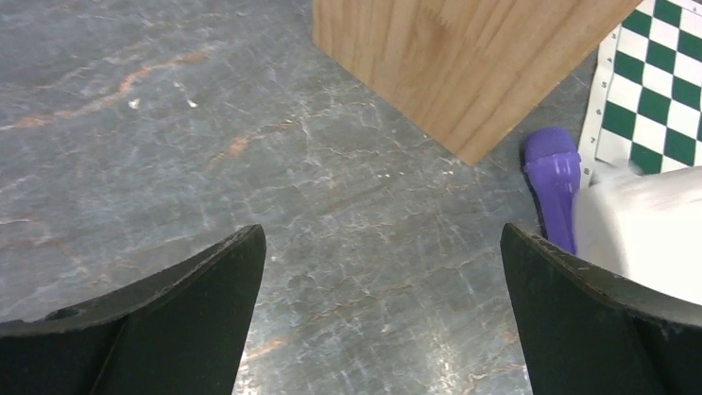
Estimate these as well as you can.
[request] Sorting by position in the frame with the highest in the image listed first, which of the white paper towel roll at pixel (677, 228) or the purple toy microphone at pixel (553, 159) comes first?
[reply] The purple toy microphone
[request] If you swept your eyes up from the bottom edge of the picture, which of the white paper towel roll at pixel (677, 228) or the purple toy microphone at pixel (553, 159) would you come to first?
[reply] The white paper towel roll
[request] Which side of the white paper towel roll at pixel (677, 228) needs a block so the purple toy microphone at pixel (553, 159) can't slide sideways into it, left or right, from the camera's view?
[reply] Left
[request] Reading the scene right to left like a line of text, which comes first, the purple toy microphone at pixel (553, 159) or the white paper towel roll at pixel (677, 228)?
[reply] The white paper towel roll
